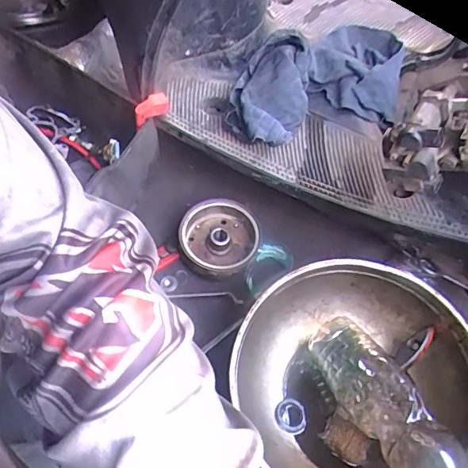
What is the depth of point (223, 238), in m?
0.602
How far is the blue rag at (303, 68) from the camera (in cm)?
60.4
